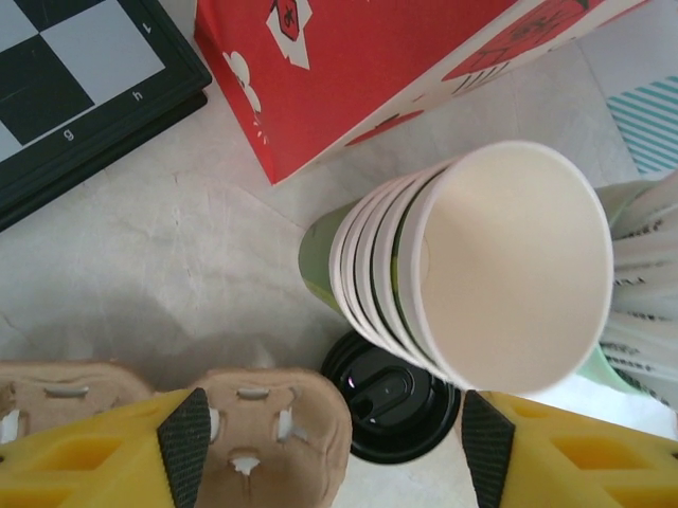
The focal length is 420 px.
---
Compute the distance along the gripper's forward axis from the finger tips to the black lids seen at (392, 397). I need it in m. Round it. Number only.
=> 0.15
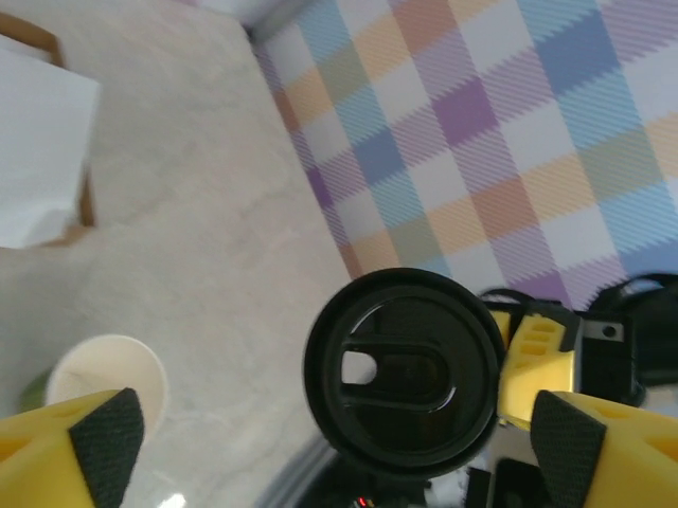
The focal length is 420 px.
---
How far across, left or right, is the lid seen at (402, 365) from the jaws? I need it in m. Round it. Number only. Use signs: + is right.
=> +0.03
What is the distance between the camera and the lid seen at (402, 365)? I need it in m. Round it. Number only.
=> 0.17
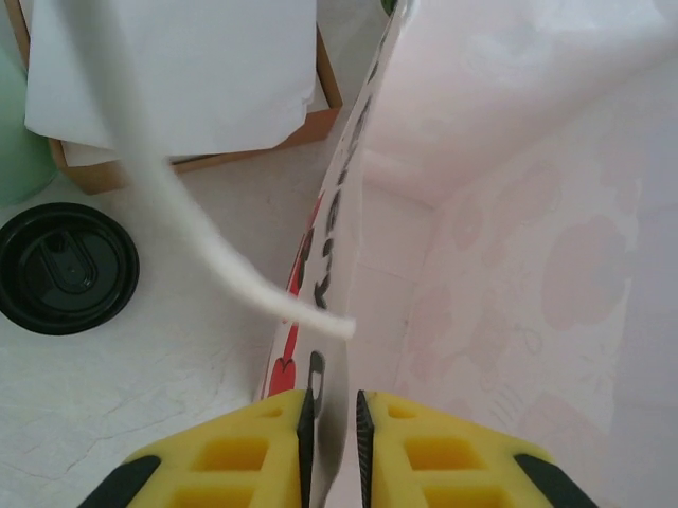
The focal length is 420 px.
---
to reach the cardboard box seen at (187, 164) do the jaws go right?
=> No.
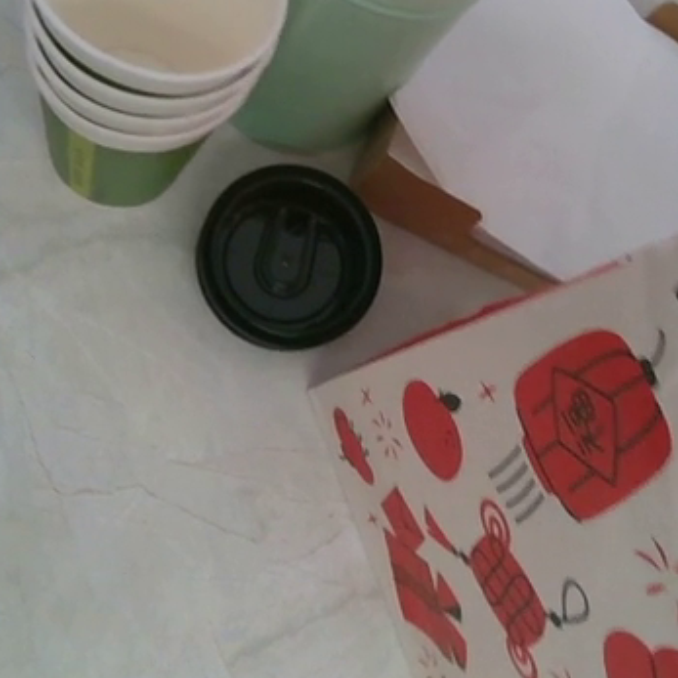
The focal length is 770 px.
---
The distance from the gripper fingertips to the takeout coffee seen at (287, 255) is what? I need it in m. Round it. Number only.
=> 0.29
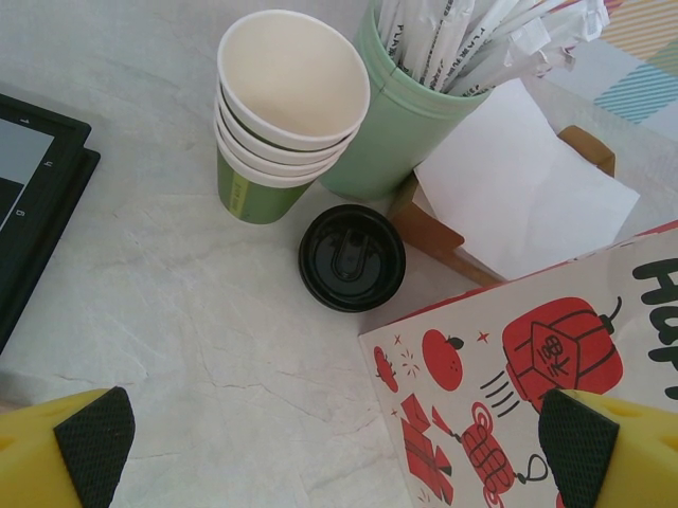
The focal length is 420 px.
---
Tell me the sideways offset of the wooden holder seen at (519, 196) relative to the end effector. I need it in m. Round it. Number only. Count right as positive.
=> +0.19
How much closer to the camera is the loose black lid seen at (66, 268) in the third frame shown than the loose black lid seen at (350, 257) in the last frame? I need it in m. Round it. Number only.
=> 0.07
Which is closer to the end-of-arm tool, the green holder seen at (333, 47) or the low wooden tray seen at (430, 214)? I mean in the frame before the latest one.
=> green holder
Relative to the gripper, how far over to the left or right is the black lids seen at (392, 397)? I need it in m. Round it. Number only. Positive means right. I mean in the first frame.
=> +0.04
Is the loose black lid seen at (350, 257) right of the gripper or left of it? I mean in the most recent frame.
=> right
